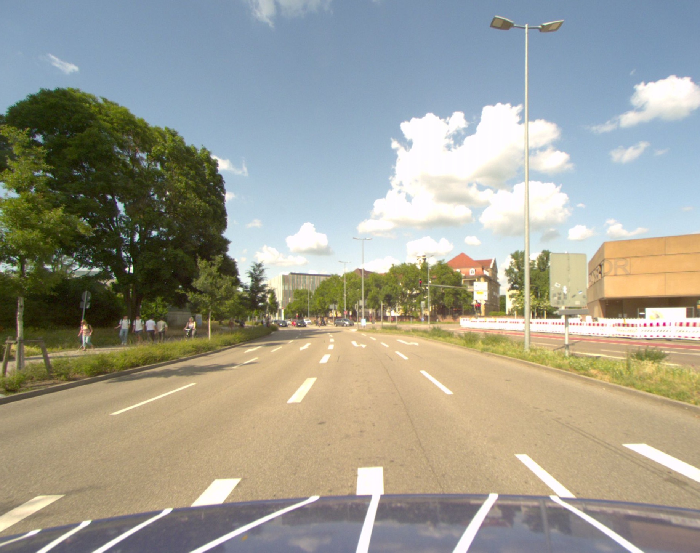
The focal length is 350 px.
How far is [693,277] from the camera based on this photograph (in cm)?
2469

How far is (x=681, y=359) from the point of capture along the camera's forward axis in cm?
1095

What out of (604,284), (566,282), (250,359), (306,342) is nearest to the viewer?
(566,282)

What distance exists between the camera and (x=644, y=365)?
26.9ft

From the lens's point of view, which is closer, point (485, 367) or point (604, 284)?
point (485, 367)

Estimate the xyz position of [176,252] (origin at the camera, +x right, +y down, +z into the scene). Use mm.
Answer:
(-12655, -1601, 27022)

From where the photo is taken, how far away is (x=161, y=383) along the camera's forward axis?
9.94 metres

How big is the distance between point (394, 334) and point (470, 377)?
67.7 feet

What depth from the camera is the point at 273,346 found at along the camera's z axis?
22249mm

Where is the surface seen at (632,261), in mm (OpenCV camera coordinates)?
(22965, -1186, 26831)

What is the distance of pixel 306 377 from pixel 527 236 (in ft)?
30.1

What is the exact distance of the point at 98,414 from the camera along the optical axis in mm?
6703

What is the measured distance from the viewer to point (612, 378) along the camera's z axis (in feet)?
24.0

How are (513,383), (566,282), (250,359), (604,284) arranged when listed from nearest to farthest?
(513,383) → (566,282) → (250,359) → (604,284)

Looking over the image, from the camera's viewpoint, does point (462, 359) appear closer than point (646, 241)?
Yes

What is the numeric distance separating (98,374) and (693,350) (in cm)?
2217

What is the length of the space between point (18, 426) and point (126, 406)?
1.61m

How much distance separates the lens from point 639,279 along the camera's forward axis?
26.4 metres

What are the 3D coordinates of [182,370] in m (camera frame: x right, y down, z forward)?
(-5.89, 3.38, 12.45)

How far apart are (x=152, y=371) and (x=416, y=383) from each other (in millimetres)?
9680

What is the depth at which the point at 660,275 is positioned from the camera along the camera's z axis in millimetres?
25765

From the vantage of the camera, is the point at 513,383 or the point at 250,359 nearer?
the point at 513,383

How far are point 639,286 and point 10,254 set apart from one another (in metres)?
35.7
